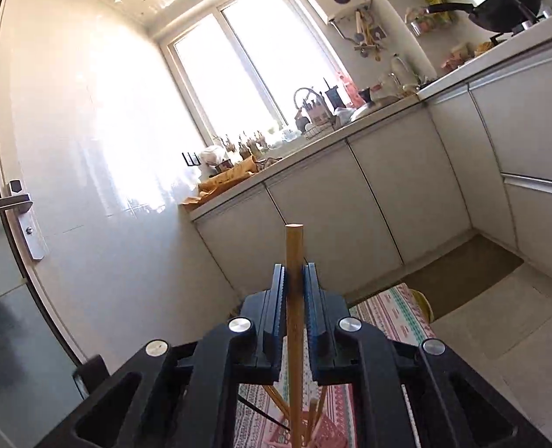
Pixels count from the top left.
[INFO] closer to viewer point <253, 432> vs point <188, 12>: Point <253, 432>.
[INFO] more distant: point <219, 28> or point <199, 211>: Point <219, 28>.
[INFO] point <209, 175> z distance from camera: 5 ft.
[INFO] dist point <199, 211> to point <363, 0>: 5 ft.
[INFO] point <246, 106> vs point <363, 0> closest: Point <363, 0>.
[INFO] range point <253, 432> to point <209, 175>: 5 ft.
